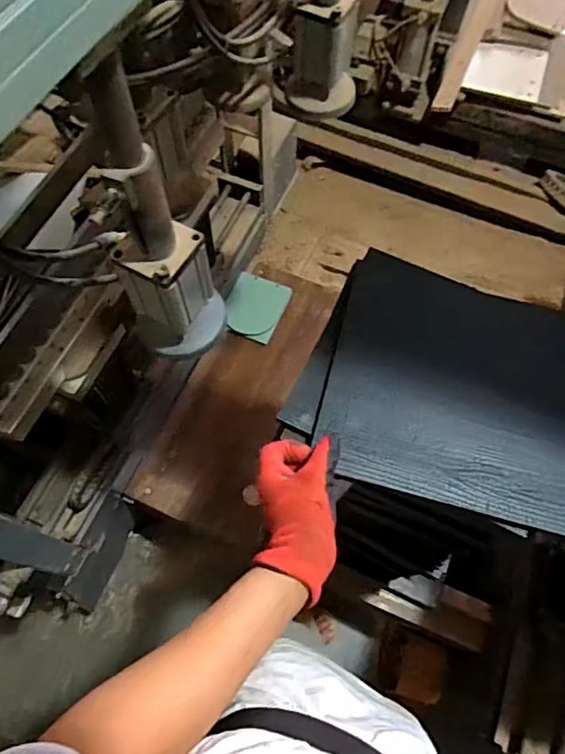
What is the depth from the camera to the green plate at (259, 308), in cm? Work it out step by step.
Edges: (267, 279), (243, 336)
Real size across the view: about 16.5 cm
Apparent size = sqrt((267 - 243)^2 + (336 - 279)^2) = 62 px
Focal length: about 520 px
Distance = focal length * real size / apparent size = 520 * 16.5 / 62 = 138.4 cm
